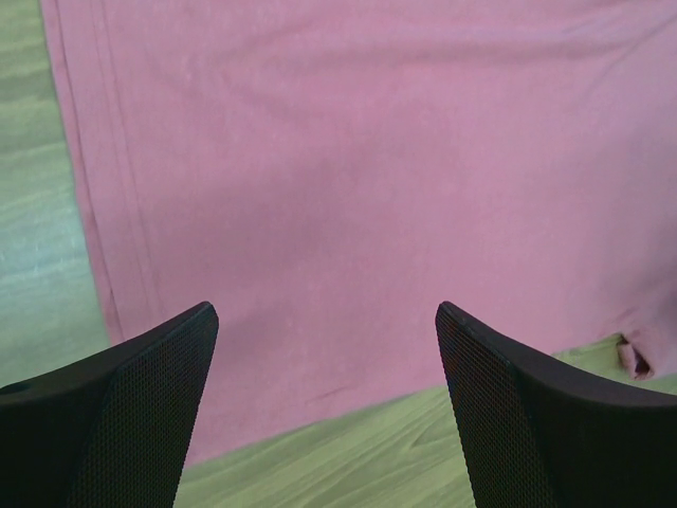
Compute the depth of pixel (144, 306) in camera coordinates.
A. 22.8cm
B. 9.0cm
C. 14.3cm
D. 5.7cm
A
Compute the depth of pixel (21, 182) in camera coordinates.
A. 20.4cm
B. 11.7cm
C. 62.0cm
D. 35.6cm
A
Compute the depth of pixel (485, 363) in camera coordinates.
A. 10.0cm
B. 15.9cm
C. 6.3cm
A
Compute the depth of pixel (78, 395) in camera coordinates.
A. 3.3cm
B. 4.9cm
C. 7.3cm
C
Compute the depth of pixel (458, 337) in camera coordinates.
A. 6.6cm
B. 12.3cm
B
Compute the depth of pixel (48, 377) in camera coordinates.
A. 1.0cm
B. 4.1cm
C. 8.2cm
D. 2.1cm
C
